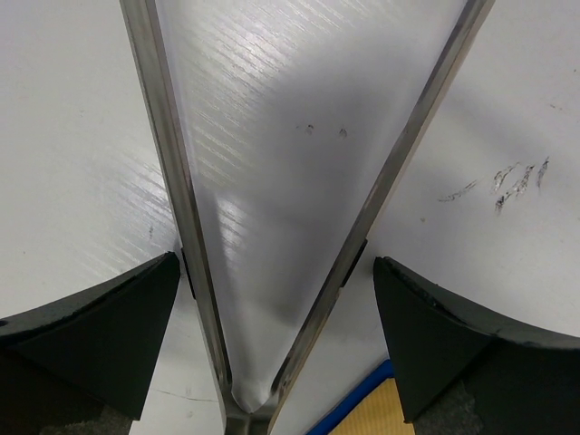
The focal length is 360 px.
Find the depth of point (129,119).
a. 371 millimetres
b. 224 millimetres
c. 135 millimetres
c
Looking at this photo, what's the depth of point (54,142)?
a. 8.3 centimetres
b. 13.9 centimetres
b
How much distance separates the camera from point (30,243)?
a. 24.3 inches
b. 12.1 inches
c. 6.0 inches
c
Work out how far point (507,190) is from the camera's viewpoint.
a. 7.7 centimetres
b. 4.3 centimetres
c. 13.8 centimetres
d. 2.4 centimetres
c
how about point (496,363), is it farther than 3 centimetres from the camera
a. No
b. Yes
b
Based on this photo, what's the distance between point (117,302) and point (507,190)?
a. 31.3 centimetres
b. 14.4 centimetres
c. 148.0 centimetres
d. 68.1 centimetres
b
